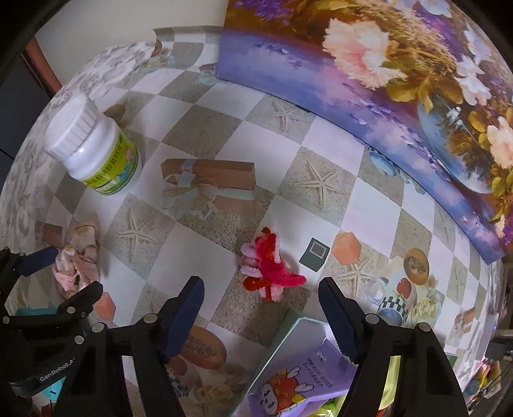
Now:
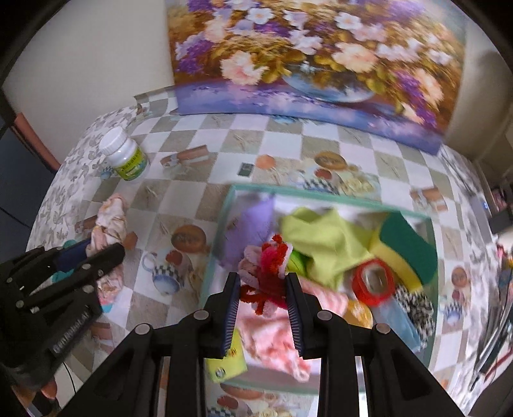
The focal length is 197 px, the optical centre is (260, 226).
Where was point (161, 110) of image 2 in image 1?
[187, 58]
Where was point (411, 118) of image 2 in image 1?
[497, 230]
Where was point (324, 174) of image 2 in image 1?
[405, 289]
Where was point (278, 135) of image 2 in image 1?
[371, 194]
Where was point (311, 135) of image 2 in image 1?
[409, 210]
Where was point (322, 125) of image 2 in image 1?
[421, 195]
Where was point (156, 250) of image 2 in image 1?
hidden
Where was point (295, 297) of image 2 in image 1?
on the gripper
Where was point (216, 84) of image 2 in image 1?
[303, 52]
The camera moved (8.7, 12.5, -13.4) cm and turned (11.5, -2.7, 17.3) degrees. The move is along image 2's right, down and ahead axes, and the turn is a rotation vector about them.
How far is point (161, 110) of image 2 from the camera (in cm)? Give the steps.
Same point in image 1: (187, 58)
Lens distortion: too large to triangulate
Depth by eye ≈ 39.2 cm
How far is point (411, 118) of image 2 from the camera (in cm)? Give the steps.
Same point in image 1: (497, 230)
Lens distortion: too large to triangulate
Depth by eye ≈ 25.5 cm
